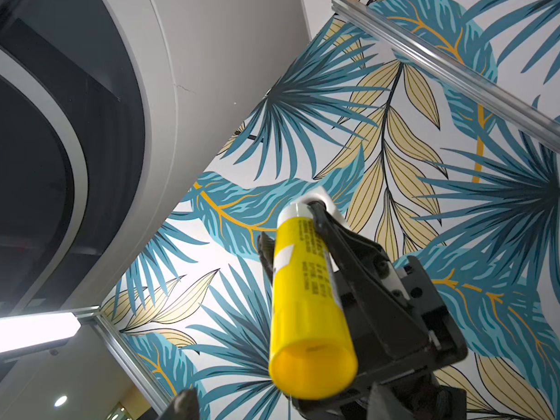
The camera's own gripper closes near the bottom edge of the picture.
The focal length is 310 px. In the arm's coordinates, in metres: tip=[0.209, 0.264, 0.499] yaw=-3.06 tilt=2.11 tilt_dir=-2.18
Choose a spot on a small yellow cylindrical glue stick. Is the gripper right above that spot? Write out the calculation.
Small yellow cylindrical glue stick: at (314, 363)
Going straight down, the gripper lands at: (284, 404)
Error right in the image: about 0.014 m
Error up in the image: about -0.007 m (as if seen from straight overhead; perspective puts the point's pixel above the landing spot)
Image right, in the arm's axes = (cos(yaw), sin(yaw)) = (cos(-3.06), sin(-3.06)) = (-0.997, -0.082)
Image up, in the arm's axes = (-sin(yaw), cos(yaw)) = (0.082, -0.997)
Move = error right * image right + error up * image up = 0.014 * (-0.997, -0.082) + (-0.007) * (0.082, -0.997) = (-0.015, 0.006) m
New position = tip + move = (0.209, 0.264) + (-0.015, 0.006) = (0.194, 0.270) m
Length of the move = sqrt((-0.015)^2 + 0.006^2) = 0.016 m
Lined up (within 0.02 m)? 0.016 < 0.02, so yes
